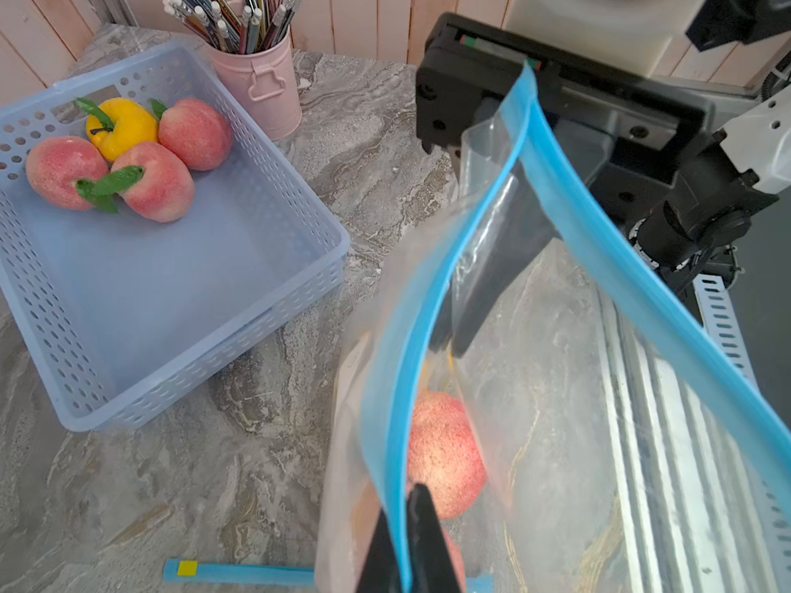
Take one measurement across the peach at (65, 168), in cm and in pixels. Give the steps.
Actual size ≈ 6.7 cm
Edges: (51, 203), (78, 137)
Size in pixels = √((78 − 51)² + (203 − 137)²) = 71 px
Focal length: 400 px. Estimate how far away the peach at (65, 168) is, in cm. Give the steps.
Distance from the camera = focal length × actual size / size in pixels = 400 × 6.7 / 71 = 37.7 cm
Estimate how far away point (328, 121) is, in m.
0.54
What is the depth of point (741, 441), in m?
0.09
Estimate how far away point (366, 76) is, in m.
0.58
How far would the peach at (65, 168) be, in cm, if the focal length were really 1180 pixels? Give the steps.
Distance from the camera = focal length × actual size / size in pixels = 1180 × 6.7 / 71 = 111.4 cm
